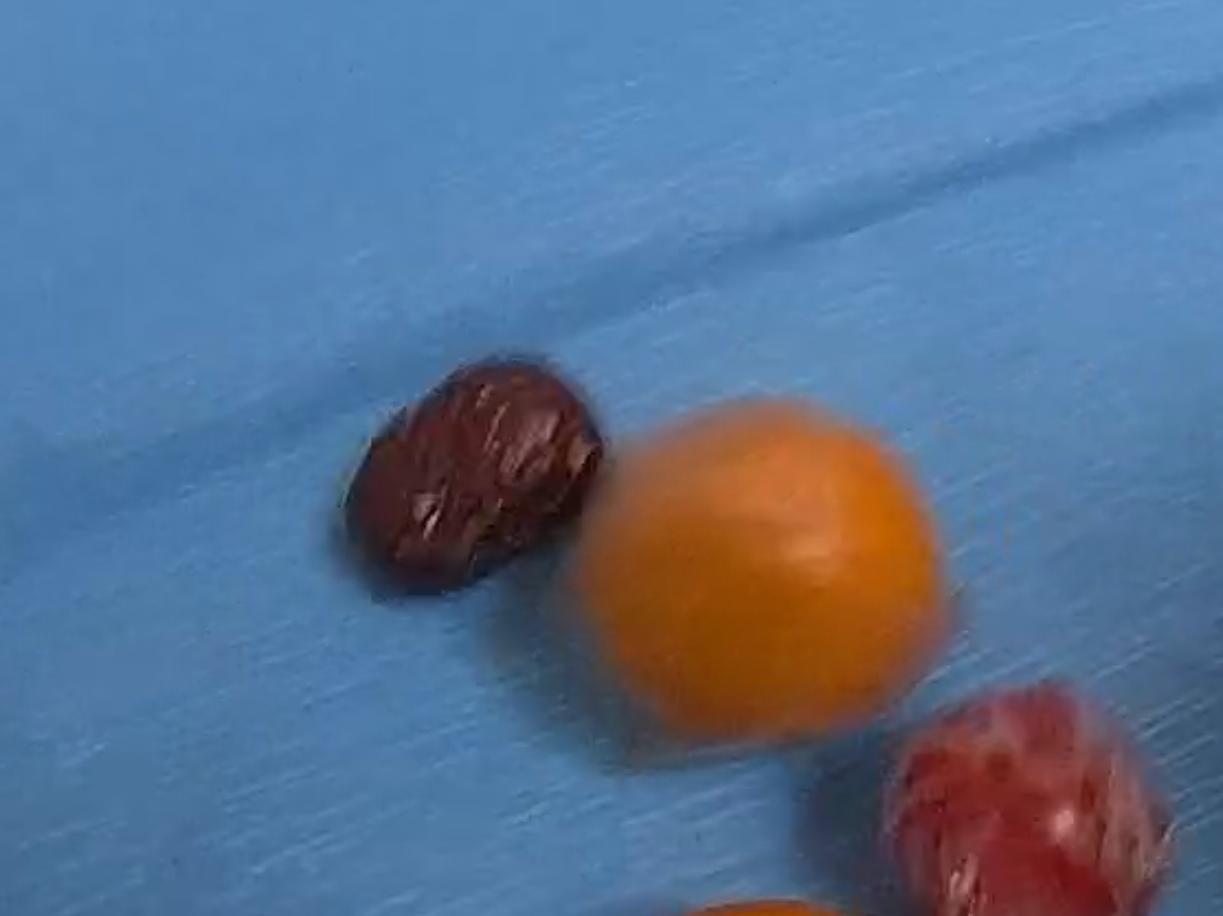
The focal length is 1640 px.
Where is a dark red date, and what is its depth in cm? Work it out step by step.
Pixel: (473, 475)
Edges: (354, 563), (584, 398)
Span in pixels = √((584 - 354)² + (563 - 398)²) = 283 px
True span ≈ 3.2 cm
Distance = focal length × true span / span in pixels = 1640 × 3.2 / 283 = 18.5 cm
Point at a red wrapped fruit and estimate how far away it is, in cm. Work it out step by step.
Pixel: (1028, 833)
Edges: (905, 900), (1144, 770)
Span in pixels = √((1144 - 905)² + (900 - 770)²) = 272 px
True span ≈ 2.6 cm
Distance = focal length × true span / span in pixels = 1640 × 2.6 / 272 = 15.7 cm
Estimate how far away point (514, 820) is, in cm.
17.5
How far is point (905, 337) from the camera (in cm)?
20.1
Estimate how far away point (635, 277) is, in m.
0.20
